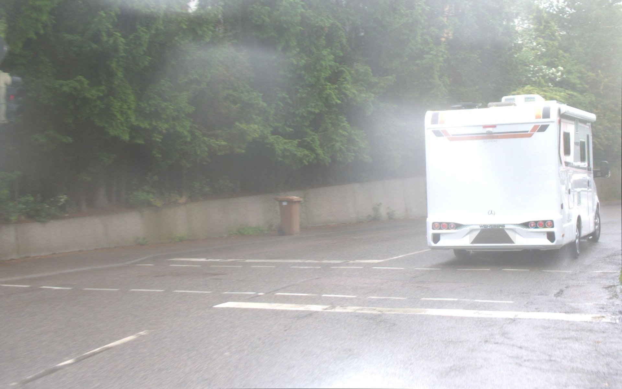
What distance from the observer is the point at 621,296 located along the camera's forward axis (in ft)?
45.3

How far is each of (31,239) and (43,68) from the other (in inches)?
160

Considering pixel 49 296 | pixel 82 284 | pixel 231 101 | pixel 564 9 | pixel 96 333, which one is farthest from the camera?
pixel 564 9

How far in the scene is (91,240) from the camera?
21963 mm

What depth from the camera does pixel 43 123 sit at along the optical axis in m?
21.5

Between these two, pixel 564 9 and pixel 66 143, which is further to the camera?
pixel 564 9

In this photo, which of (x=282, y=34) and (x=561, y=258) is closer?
(x=561, y=258)

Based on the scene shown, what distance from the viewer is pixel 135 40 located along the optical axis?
74.1ft

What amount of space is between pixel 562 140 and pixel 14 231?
970cm

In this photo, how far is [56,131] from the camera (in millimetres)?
20950

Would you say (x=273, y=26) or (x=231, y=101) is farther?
(x=273, y=26)

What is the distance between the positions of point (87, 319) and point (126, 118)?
998cm

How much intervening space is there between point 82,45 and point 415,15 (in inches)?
689

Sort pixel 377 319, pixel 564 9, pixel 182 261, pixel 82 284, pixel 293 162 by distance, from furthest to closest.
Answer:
pixel 564 9, pixel 293 162, pixel 182 261, pixel 82 284, pixel 377 319

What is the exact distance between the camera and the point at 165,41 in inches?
915

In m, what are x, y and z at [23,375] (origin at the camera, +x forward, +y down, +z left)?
(8.64, 1.43, 2.22)

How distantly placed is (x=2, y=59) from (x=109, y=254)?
4579 millimetres

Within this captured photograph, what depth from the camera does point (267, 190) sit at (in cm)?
2946

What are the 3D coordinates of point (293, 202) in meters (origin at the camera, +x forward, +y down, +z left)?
(26.75, 0.28, 0.36)

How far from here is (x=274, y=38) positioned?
27887mm

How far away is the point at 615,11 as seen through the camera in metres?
49.6

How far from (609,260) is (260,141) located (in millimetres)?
9370

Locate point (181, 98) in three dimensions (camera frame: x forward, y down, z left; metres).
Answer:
(23.51, -1.94, 2.69)
